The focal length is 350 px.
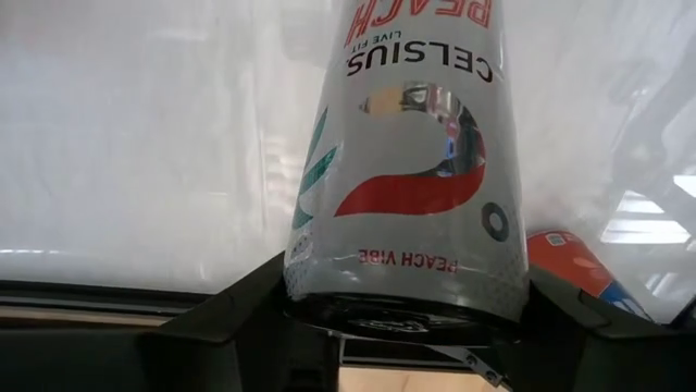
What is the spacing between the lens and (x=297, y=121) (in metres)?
0.229

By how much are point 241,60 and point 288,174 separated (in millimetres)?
79

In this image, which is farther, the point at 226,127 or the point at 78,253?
the point at 78,253

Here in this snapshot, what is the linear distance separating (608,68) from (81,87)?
0.325 m

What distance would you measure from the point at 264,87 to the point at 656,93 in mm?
247

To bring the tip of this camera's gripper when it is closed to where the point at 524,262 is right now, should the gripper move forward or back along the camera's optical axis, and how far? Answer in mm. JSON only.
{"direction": "back", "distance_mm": 37}

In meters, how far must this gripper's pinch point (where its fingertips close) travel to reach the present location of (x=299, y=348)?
0.208

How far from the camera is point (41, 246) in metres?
0.278

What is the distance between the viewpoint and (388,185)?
66 millimetres

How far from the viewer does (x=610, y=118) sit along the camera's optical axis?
9.02 inches

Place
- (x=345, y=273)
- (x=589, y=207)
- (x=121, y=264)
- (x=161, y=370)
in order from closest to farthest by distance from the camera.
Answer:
(x=161, y=370), (x=345, y=273), (x=589, y=207), (x=121, y=264)

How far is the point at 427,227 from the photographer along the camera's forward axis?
6.3cm

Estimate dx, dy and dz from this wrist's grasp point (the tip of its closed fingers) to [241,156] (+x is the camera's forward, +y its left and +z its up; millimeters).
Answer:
(132, 85, 49)

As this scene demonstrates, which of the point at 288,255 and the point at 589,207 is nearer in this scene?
the point at 288,255

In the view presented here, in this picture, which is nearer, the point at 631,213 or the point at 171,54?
the point at 171,54

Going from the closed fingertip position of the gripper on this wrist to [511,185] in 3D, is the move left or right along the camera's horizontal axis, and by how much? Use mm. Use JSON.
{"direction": "right", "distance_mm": 24}

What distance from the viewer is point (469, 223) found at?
6.5 centimetres

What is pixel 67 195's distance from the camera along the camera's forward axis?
255 millimetres

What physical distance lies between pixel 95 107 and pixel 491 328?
259 mm

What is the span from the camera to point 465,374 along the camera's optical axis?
0.326m

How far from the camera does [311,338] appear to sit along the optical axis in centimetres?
29.3

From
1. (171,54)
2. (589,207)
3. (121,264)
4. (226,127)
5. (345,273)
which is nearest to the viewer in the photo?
(345,273)

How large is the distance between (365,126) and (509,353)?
0.061 meters

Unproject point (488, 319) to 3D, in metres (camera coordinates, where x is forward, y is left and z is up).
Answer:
(0.062, -0.024, -0.021)

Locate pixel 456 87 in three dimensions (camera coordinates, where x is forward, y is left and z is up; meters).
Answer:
(0.074, -0.022, 0.024)

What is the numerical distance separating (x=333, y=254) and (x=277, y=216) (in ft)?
0.679

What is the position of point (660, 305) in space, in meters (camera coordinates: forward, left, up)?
(0.319, -0.283, -0.096)
